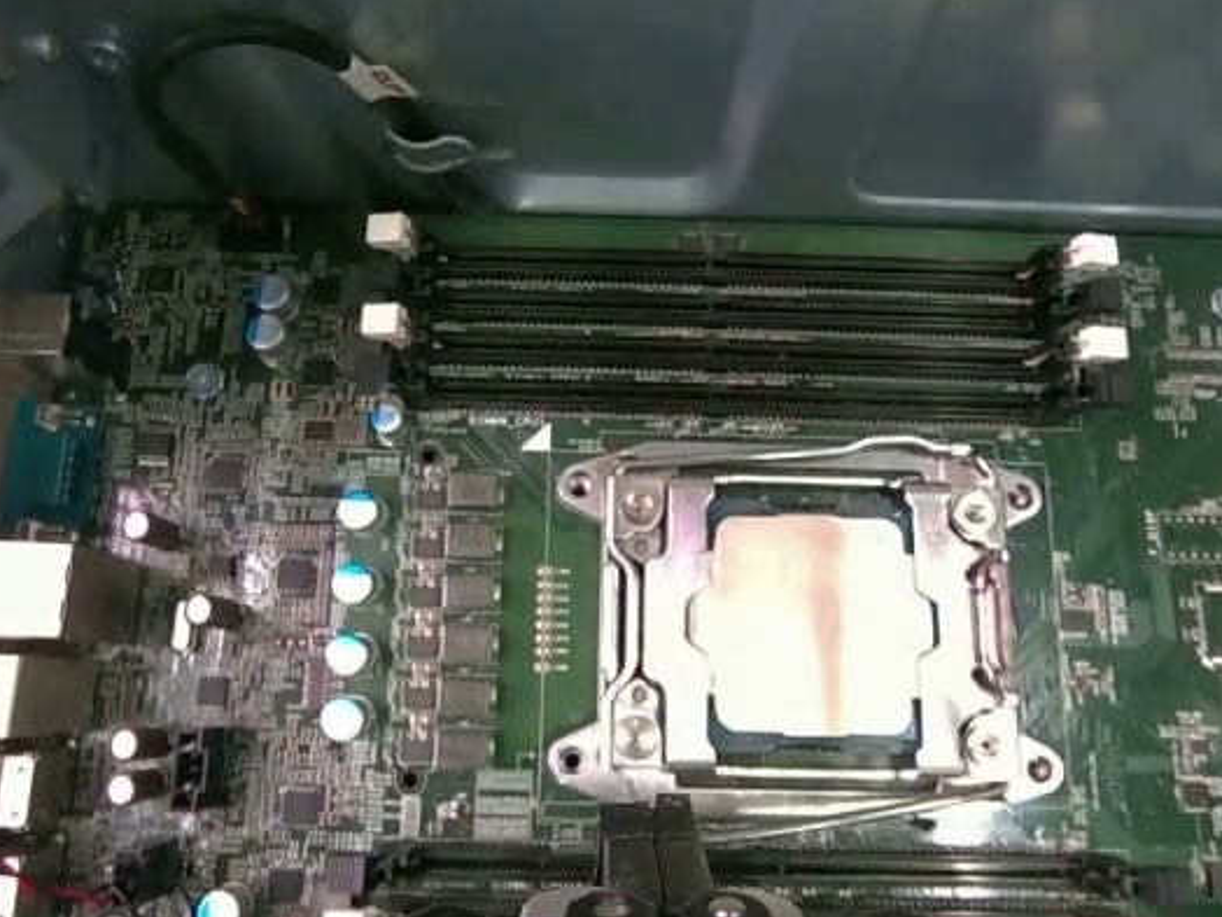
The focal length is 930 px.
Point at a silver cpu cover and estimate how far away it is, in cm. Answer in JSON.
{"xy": [808, 603], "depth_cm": 18.4}
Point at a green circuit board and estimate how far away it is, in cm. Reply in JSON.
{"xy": [1181, 558], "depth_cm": 19.5}
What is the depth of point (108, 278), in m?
0.20
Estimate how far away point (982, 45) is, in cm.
15.5
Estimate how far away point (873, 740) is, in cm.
18.1
